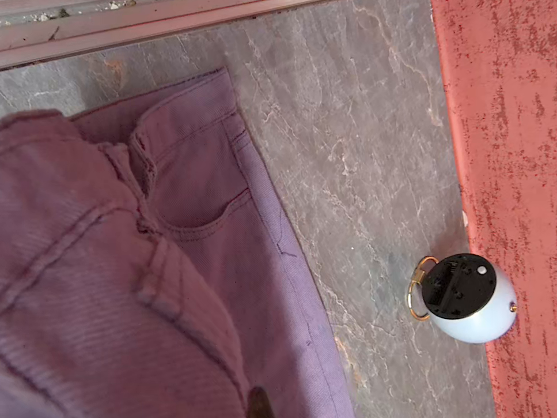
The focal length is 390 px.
Which is closer to the camera if you compare the spot at pixel column 224, row 49 and the spot at pixel column 302, row 263?
[a] the spot at pixel column 224, row 49 [b] the spot at pixel column 302, row 263
a
Which is closer to the camera if you compare the spot at pixel column 404, row 11 and the spot at pixel column 513, row 410?
[a] the spot at pixel column 513, row 410 [b] the spot at pixel column 404, row 11
b
Which is closer to the camera if you compare the spot at pixel column 20, row 106 and the spot at pixel column 225, row 229?
[a] the spot at pixel column 225, row 229 [b] the spot at pixel column 20, row 106
b
How far are the spot at pixel column 271, row 119 and the spot at pixel column 302, row 263 from each other?
[a] 12.6 cm [b] 23.4 cm [c] 3.7 cm [d] 6.8 cm
a
